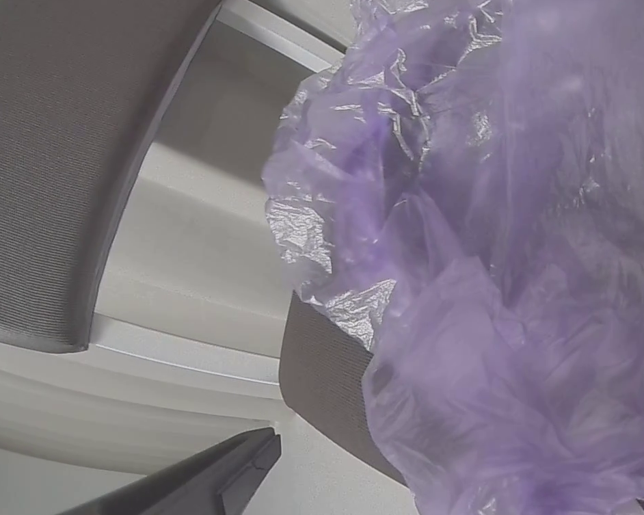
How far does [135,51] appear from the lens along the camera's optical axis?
284 millimetres

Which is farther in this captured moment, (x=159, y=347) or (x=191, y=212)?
(x=191, y=212)

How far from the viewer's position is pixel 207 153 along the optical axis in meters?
0.42

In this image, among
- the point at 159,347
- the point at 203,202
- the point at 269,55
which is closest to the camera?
the point at 159,347

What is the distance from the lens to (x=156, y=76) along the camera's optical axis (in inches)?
11.66

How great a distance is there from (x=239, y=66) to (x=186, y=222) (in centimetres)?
23.8

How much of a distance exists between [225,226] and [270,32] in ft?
0.95

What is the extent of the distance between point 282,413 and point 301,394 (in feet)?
3.35

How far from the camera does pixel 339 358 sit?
259 mm

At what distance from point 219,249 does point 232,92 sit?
0.799 ft

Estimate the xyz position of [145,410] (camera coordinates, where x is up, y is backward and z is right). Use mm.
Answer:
(-488, -1117, -605)

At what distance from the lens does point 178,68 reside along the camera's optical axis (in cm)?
31.0

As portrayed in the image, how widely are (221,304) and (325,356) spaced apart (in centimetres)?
36.7

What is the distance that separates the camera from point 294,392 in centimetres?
30.2

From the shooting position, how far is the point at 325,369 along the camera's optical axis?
0.884ft

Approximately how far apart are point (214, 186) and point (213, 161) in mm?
48

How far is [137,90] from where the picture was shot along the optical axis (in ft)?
0.94

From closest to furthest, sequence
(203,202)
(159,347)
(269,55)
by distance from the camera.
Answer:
(159,347) < (269,55) < (203,202)

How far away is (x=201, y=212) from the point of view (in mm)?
537

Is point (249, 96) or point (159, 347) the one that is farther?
point (249, 96)

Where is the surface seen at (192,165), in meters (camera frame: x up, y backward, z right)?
(0.106, -0.421, -0.156)

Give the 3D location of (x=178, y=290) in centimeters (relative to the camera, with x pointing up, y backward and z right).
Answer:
(-5.0, -56.6, -22.7)

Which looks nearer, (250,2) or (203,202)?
(250,2)
